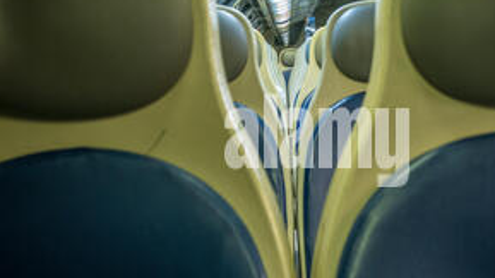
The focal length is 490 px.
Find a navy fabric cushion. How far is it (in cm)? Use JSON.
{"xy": [321, 169], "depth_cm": 110.6}
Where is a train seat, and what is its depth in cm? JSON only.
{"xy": [336, 112], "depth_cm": 116.6}
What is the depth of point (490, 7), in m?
0.551
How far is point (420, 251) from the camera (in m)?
0.572
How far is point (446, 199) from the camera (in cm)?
58.1
